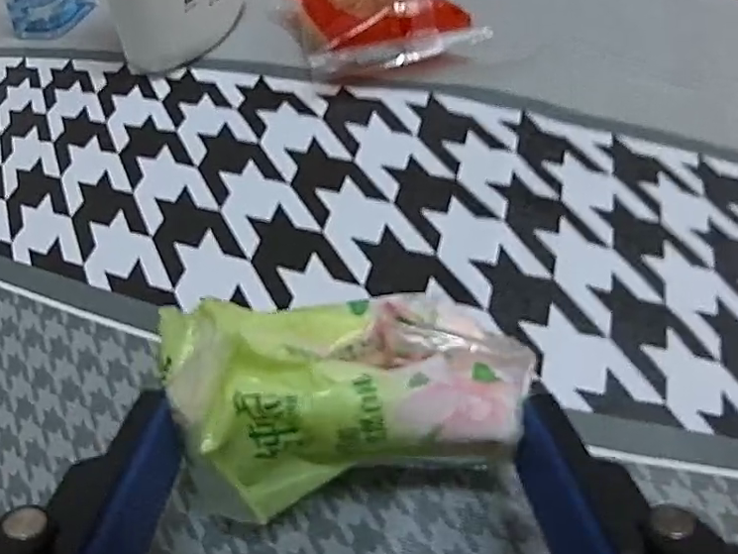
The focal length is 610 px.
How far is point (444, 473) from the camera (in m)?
0.14
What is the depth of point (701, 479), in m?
0.13
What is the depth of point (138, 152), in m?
0.22
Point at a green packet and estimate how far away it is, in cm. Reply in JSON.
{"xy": [276, 398], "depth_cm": 10.5}
